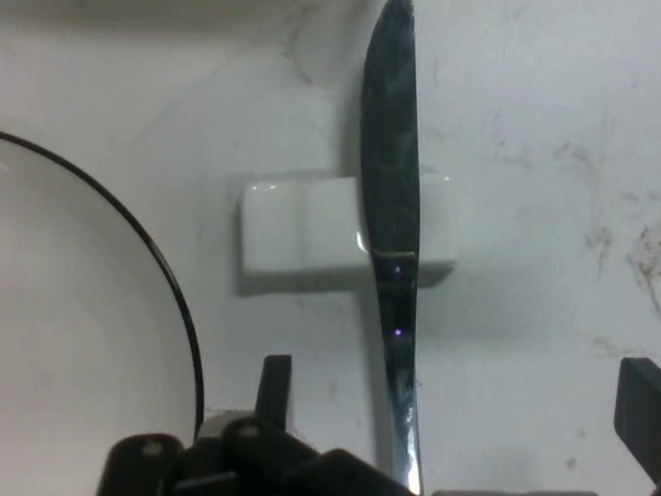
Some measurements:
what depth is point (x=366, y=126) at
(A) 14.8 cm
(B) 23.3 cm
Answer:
(B)
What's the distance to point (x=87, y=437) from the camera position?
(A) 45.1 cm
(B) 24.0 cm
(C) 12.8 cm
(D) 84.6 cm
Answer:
(B)
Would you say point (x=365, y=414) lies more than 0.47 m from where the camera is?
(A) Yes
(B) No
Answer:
(B)
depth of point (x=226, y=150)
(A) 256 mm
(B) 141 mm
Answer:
(A)
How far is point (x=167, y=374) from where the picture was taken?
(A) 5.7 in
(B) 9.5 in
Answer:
(B)
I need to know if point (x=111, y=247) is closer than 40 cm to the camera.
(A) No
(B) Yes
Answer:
(B)
